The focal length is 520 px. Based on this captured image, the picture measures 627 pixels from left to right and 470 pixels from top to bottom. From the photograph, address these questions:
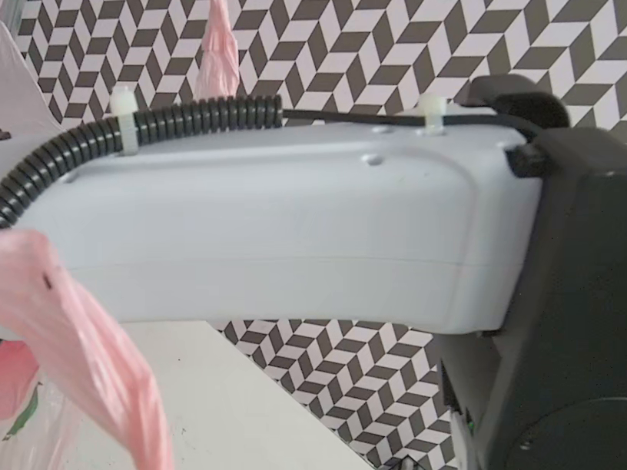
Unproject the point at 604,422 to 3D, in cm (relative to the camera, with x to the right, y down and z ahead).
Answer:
(9.4, 6.0, 19.1)

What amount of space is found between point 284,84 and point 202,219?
1.564ft

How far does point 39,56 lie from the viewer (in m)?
0.638

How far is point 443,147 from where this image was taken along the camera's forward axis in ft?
0.554

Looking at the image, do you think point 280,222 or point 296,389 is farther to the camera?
point 296,389

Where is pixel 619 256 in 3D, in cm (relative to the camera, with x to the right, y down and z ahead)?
(8.1, 0.8, 16.7)

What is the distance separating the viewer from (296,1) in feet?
1.925

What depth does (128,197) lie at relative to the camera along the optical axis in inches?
5.85

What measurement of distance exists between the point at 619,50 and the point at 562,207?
45.7cm

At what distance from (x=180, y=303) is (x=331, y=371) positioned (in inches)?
21.33

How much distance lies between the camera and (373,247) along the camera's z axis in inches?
6.54

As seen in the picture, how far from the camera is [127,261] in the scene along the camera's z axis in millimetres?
154

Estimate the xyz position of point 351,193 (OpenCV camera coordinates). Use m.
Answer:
(0.009, -0.010, 0.159)

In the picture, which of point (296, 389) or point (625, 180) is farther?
point (296, 389)

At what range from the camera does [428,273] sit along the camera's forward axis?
0.172 m

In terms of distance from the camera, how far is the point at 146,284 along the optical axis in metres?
0.158

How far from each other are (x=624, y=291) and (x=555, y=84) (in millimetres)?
441

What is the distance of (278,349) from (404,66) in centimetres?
33.6

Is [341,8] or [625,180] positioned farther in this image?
[341,8]

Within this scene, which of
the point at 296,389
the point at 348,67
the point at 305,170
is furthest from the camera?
the point at 296,389

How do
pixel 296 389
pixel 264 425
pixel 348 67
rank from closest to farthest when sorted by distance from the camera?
1. pixel 264 425
2. pixel 348 67
3. pixel 296 389

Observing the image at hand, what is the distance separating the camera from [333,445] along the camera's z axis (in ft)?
1.968

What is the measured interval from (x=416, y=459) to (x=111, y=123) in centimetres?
63.7
